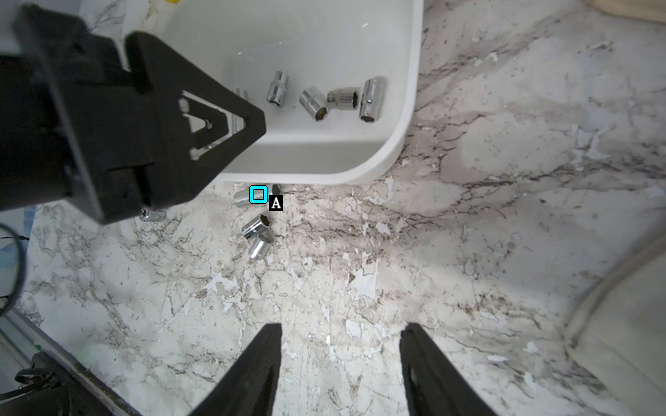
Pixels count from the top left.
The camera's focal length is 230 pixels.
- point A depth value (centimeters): 22.8
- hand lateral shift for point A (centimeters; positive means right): -7.6
